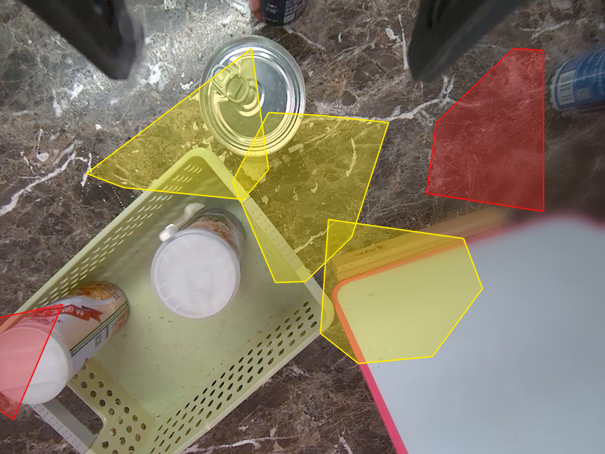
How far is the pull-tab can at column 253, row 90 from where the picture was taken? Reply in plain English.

About 0.237 metres.

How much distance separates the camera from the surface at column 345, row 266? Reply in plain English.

I'd say 0.320 metres.

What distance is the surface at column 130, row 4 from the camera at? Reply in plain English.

The depth is 0.304 metres.

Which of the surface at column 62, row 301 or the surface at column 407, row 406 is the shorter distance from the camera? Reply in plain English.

The surface at column 407, row 406 is closer to the camera.

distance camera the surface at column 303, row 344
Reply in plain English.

About 0.298 metres from the camera.

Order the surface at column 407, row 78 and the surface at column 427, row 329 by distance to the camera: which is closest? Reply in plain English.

The surface at column 427, row 329 is in front.

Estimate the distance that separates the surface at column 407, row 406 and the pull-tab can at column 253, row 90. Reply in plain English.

0.248 metres

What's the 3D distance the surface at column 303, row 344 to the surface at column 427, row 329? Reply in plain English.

My estimate is 0.115 metres.

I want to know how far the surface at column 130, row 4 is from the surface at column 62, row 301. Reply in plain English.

They're about 0.303 metres apart.

